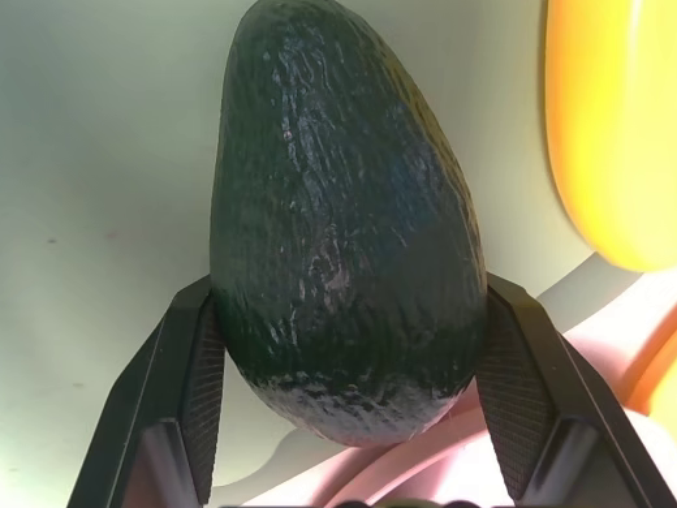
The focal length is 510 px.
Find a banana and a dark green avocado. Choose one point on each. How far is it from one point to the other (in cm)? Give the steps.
Banana: pixel (622, 8), depth ≈ 13.0 cm
Dark green avocado: pixel (348, 274), depth ≈ 8.9 cm
Offset in the image plane ≈ 9.9 cm
Depth offset = 13.0 - 8.9 = 4.1 cm
Distance = √(offset in the image plane² + depth offset²) = √(9.9² + 4.1²) = 10.7 cm
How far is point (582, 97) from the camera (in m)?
0.144
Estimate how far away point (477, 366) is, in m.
0.103
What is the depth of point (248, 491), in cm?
17.9
